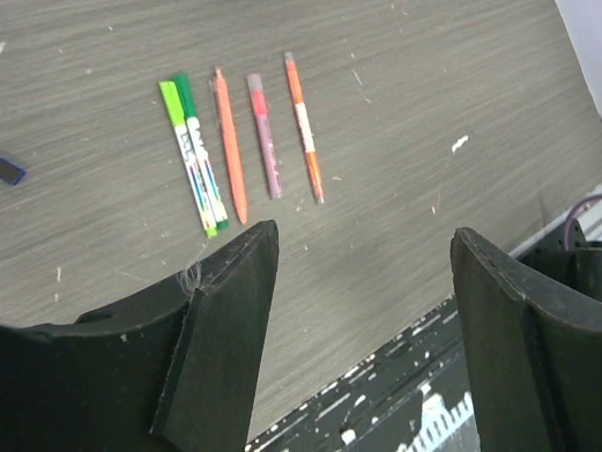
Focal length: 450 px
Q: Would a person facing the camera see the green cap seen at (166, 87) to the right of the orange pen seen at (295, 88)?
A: Yes.
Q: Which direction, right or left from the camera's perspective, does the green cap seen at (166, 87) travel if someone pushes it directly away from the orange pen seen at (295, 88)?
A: Left.
